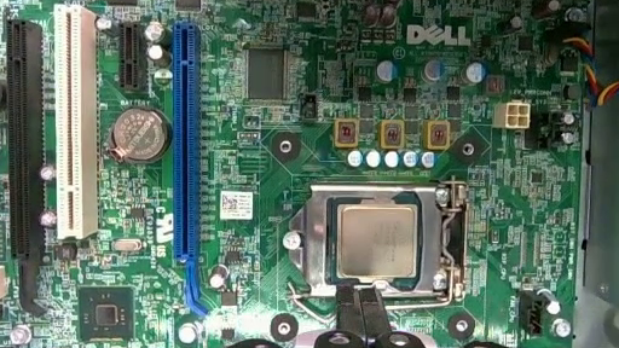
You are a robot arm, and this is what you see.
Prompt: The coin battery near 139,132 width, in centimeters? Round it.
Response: ~2 cm

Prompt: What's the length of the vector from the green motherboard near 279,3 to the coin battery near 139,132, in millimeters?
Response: ~75 mm

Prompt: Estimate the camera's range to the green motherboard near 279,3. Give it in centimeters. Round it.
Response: ~19 cm

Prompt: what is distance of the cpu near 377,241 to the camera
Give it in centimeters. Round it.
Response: ~19 cm

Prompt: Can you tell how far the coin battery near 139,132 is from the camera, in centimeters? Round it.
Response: ~18 cm

